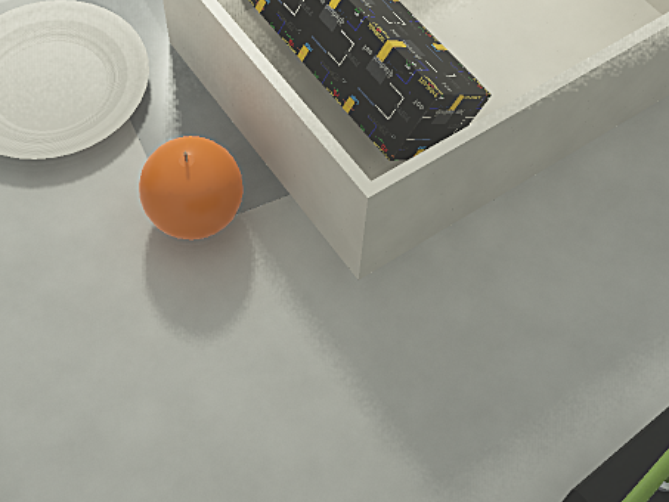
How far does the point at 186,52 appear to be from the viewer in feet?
2.902

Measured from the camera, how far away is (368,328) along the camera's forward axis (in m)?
0.778

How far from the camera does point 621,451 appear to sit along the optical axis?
67.2cm

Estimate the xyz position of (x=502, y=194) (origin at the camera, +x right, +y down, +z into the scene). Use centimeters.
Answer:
(13.8, -4.7, 84.2)

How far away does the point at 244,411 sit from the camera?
74.0cm

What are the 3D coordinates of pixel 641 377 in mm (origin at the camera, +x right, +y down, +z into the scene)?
(226, 93, 766)

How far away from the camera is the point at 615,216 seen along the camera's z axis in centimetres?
83.6

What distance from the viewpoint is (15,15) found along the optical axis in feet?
2.971

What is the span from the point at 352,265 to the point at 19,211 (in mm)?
281

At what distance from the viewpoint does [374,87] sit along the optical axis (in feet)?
2.628

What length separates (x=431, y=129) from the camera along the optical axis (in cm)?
80.0

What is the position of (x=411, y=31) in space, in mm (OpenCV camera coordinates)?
(63, -181, 829)

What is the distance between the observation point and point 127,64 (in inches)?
34.83
